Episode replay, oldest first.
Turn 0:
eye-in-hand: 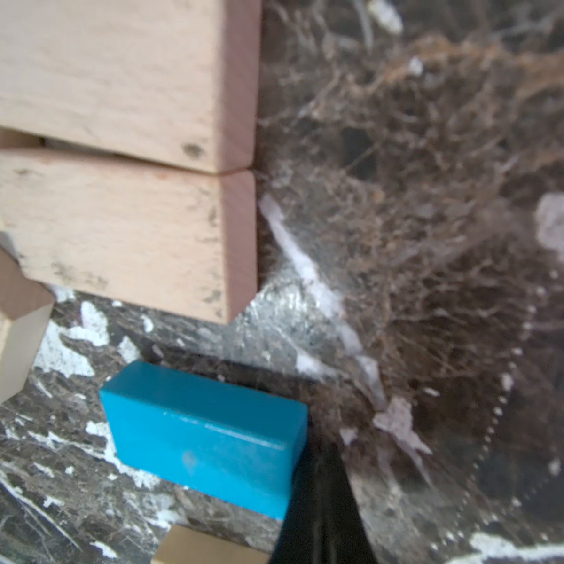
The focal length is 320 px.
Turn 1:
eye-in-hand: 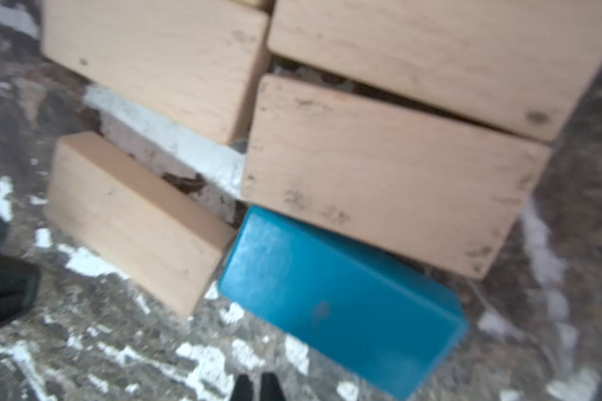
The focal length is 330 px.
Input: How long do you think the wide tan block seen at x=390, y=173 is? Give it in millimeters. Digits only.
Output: 60
